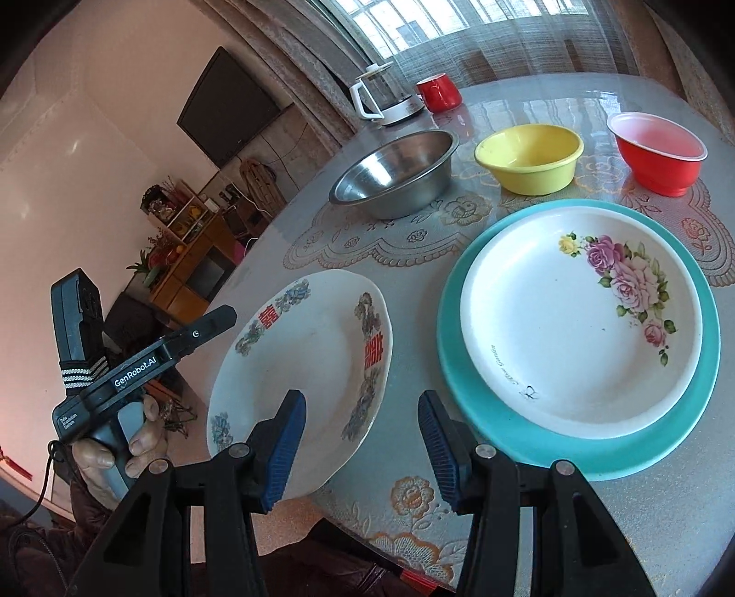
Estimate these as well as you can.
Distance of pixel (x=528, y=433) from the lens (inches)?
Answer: About 4.5 in.
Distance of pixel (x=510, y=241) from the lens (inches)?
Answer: About 6.5 in.
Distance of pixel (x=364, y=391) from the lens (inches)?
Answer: About 6.3 in.
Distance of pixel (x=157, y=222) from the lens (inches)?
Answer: About 92.5 in.
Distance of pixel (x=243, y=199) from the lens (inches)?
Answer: About 81.3 in.
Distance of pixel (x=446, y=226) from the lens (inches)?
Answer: About 10.1 in.
